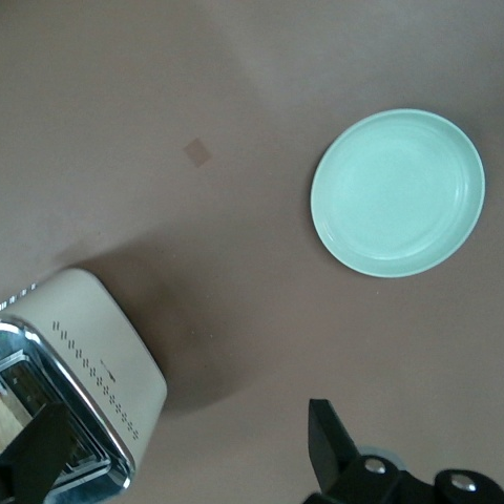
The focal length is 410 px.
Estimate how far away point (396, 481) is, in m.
0.098
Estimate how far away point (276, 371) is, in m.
0.595
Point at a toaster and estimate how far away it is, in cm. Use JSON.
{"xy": [60, 343], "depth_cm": 43.4}
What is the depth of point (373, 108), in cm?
48.1
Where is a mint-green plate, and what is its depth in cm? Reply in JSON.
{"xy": [398, 186], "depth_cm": 49.6}
